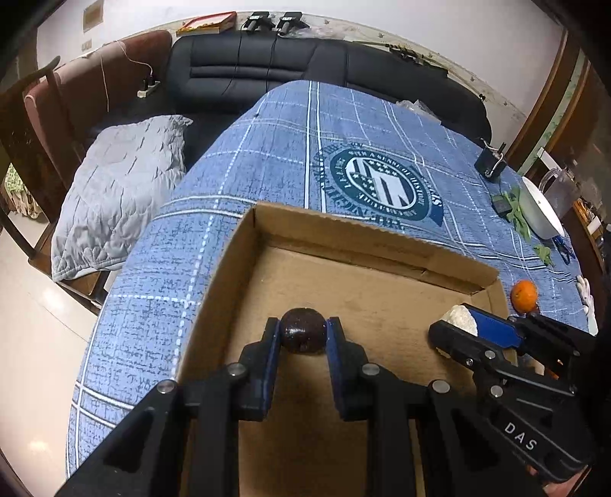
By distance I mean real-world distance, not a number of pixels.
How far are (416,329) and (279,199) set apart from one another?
0.465ft

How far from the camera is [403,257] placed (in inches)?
5.79

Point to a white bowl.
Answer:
(542, 210)

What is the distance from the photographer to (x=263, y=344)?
0.092 meters

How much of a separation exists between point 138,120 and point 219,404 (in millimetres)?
1132

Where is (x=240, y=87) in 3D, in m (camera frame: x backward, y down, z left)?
(-0.841, -0.818, 0.284)

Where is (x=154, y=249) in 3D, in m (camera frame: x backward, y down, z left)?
(-0.137, -0.010, 0.100)

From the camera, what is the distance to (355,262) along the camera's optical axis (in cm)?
15.8

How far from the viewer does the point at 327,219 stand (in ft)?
0.434

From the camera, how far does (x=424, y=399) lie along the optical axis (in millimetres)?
63

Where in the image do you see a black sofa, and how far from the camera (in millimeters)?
(260, 73), 809 millimeters

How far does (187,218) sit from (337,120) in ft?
0.856

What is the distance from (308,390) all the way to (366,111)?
0.416 m

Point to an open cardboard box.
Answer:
(367,245)

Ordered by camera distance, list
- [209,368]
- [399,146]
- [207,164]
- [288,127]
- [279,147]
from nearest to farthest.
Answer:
1. [209,368]
2. [207,164]
3. [279,147]
4. [288,127]
5. [399,146]

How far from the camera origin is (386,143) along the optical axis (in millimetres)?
281

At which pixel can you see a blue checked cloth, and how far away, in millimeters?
[267, 145], 218 millimeters

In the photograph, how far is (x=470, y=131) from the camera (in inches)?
33.33

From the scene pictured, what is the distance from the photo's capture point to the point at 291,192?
19.0 cm

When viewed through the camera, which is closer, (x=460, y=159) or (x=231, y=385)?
(x=231, y=385)

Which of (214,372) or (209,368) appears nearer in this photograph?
(214,372)
